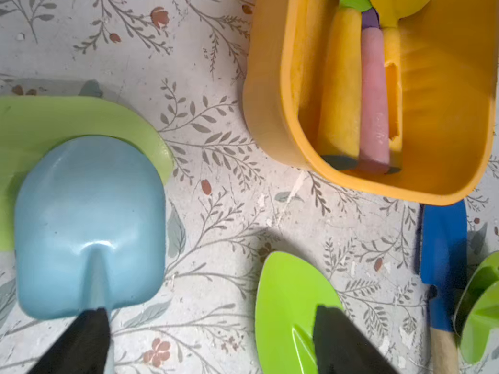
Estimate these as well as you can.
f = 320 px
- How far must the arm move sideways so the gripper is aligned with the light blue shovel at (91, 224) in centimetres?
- Roughly 5.7 cm left.
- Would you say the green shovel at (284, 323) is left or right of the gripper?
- Right, as far as I can tell.
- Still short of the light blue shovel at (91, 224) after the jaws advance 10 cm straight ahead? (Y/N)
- N
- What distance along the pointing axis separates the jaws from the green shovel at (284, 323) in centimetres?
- 7.8 cm ahead.
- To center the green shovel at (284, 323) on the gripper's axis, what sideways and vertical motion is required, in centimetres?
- It's 5.3 cm right and 11.0 cm down in the gripper's frame.
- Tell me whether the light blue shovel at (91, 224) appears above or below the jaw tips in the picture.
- The light blue shovel at (91, 224) appears above the jaw tips in the picture.
